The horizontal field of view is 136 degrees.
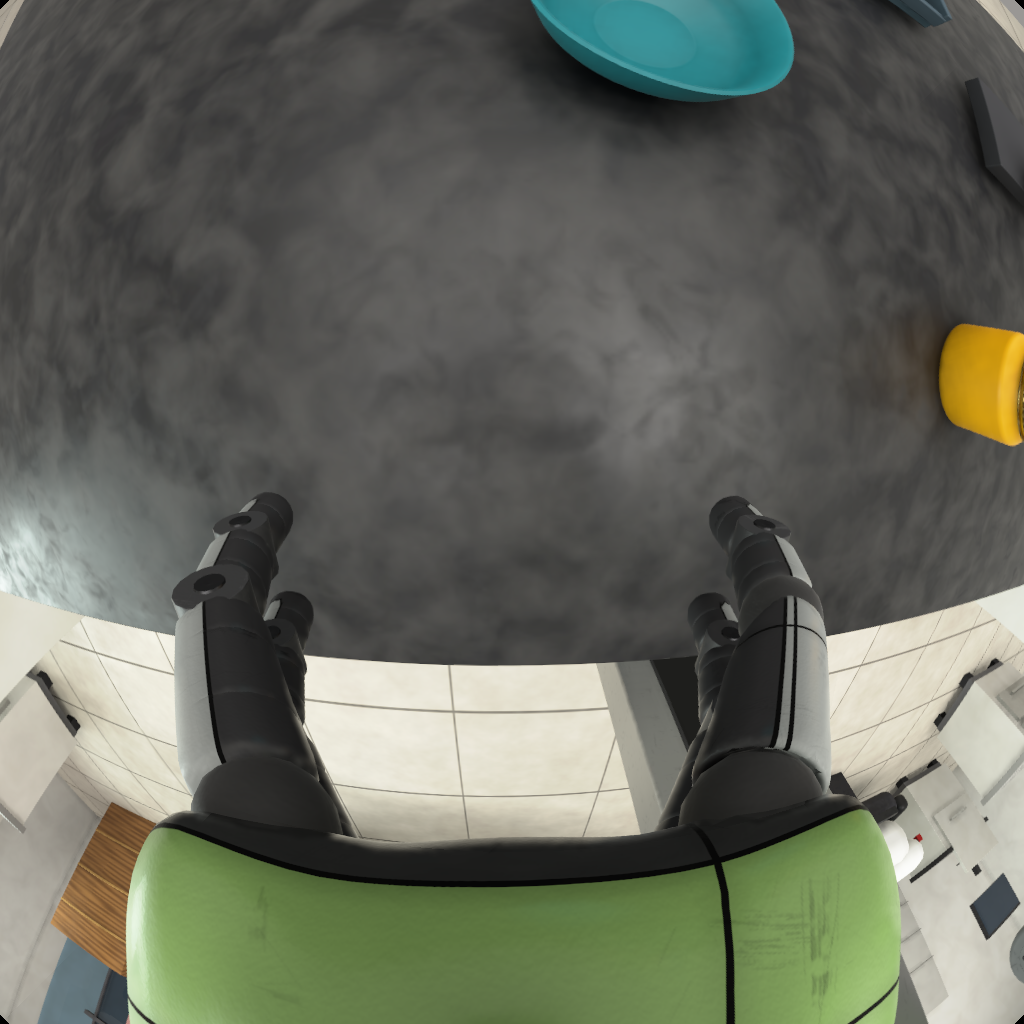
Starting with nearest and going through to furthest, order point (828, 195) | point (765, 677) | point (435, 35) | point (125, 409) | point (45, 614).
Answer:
point (765, 677) < point (435, 35) < point (828, 195) < point (125, 409) < point (45, 614)

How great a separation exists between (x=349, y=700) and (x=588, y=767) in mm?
982

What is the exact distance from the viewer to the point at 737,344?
21.5 centimetres

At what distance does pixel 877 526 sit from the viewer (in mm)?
265

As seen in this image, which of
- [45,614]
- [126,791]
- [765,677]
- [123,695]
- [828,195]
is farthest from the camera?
[126,791]

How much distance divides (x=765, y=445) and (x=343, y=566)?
0.280 meters

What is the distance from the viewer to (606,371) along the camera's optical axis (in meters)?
0.221

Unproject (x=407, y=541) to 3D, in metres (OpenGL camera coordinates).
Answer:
(-0.063, -0.018, -0.256)

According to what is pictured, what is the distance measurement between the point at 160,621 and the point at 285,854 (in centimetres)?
38.8

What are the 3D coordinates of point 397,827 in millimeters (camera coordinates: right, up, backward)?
(-583, -1608, -1745)

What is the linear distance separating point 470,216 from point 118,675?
2400 mm

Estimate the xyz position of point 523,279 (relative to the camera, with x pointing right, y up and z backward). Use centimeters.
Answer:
(0.6, 12.0, -20.1)

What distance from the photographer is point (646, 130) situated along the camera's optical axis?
166 mm

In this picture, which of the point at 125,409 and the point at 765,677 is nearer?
the point at 765,677

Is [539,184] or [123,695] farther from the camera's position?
[123,695]

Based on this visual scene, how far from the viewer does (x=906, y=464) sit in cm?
24.5

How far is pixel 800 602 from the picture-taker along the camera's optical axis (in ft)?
0.221

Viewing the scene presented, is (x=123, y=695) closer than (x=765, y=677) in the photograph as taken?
No

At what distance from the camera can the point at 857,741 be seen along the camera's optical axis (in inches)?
68.00

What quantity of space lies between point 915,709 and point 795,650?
10.809 feet

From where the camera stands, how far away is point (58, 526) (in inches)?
9.56

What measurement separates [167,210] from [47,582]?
0.400 m

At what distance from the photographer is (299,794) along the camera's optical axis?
0.120ft
